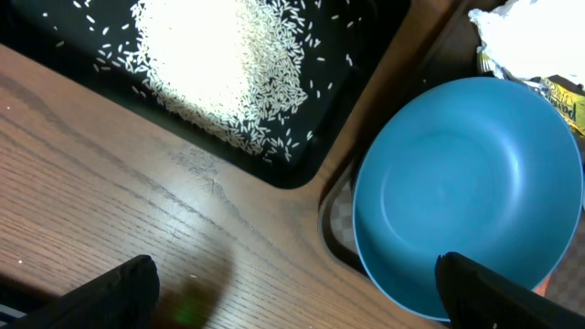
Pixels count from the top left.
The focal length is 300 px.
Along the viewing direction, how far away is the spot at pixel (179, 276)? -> approx. 26.6 cm
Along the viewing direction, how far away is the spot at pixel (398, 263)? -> approx. 27.7 cm
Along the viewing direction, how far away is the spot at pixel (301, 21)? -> approx. 24.6 cm
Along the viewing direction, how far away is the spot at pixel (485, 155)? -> approx. 28.2 cm
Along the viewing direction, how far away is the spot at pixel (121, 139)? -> approx. 24.4 cm
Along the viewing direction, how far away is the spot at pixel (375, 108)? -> approx. 26.5 cm
